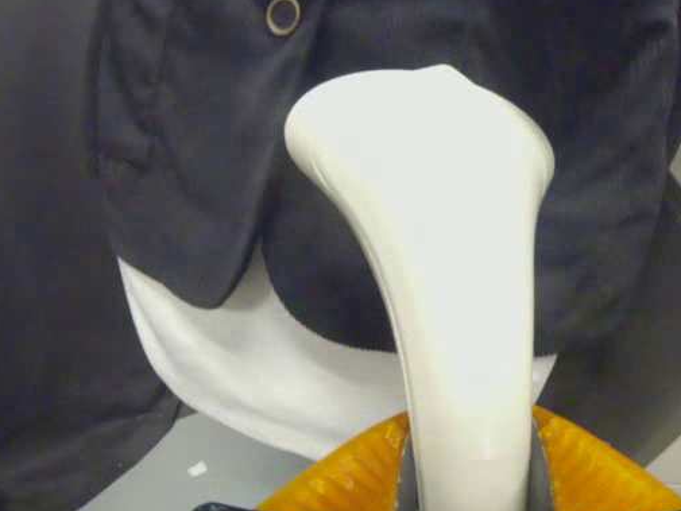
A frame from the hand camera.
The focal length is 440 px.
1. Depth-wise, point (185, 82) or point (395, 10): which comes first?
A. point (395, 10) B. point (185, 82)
A
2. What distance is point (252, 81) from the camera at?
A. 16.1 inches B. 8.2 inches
B
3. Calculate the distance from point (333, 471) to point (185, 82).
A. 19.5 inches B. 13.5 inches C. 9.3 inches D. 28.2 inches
C
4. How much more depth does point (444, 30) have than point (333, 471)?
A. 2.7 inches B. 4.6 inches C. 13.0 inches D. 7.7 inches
A
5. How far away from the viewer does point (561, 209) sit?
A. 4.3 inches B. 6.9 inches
B
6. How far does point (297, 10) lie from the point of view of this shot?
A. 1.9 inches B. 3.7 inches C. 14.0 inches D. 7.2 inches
D
